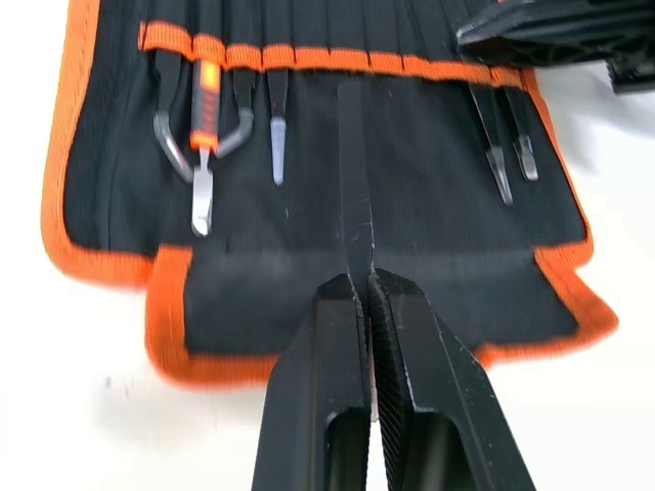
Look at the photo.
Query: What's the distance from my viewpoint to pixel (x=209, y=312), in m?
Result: That's 0.13 meters.
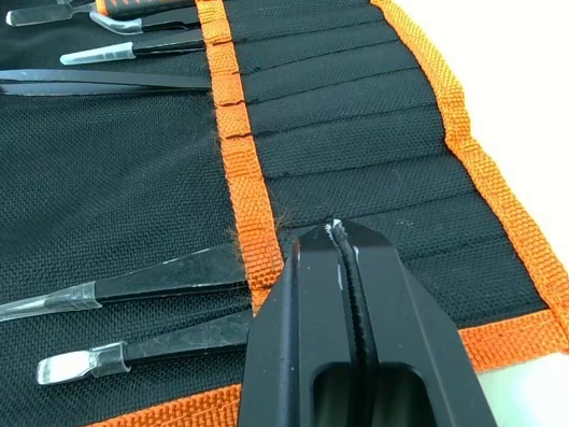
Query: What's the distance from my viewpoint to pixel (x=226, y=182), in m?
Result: That's 0.12 meters.
